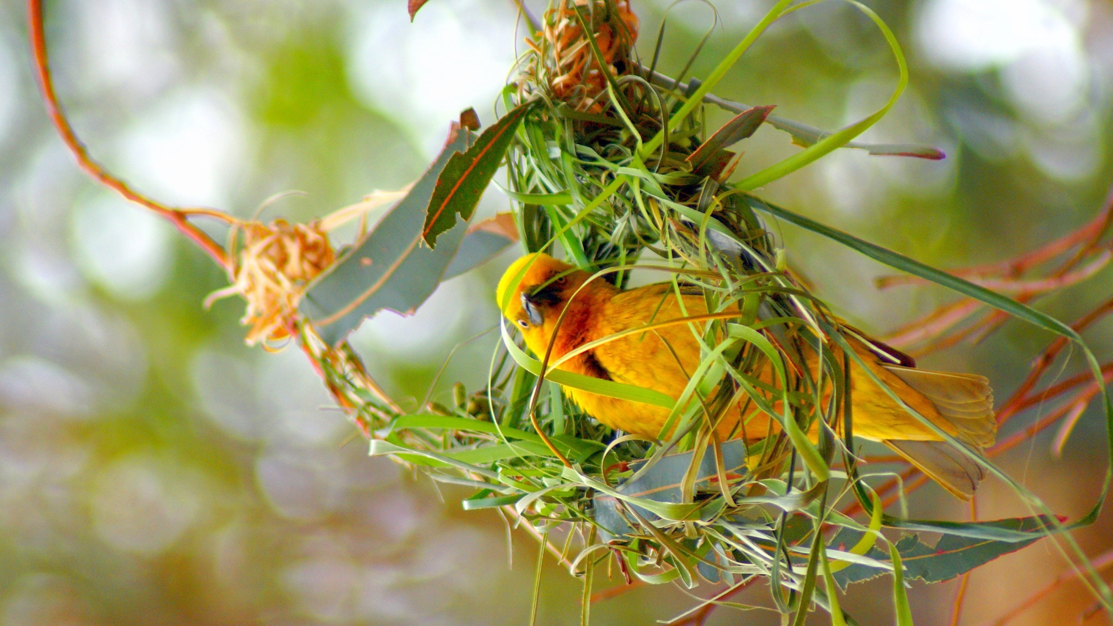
The longest visible dimension of the yellow weaver bird is 14.0 centimetres.
Looking at the leaf with chewed edge at (388, 260) and the eucalyptus leaf at (938, 555), the one further back is the leaf with chewed edge.
From the look of it, the yellow weaver bird is 19.1 centimetres from the camera.
To fit around the yellow weaver bird, the fingers should spread 3.8 centimetres.
